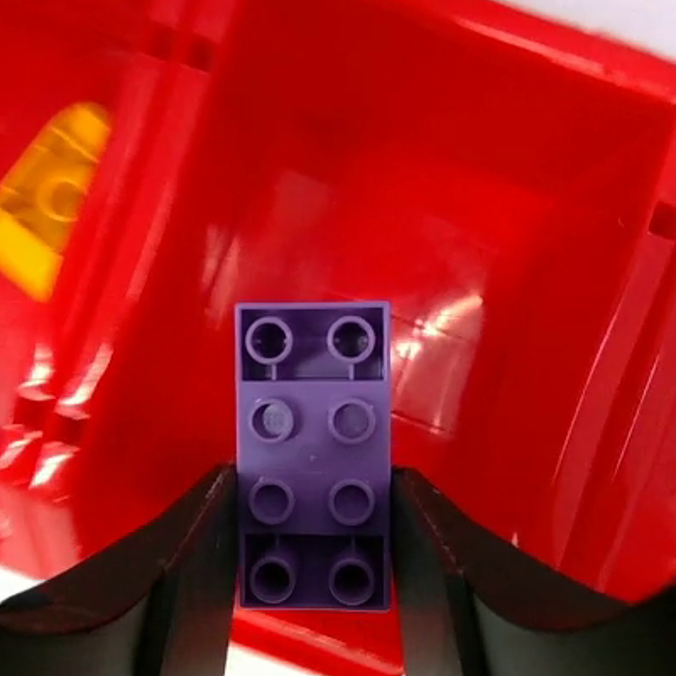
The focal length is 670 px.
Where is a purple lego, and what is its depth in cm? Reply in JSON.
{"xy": [313, 450], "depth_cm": 13.5}
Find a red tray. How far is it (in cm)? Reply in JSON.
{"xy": [523, 240], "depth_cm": 22.0}
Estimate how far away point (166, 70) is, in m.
0.15
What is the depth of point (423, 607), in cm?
10.0
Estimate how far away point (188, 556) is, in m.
0.10
